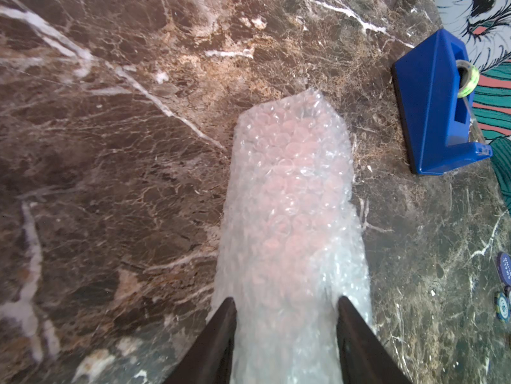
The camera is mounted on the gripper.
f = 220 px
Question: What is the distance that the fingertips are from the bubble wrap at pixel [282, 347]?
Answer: 1.7 cm

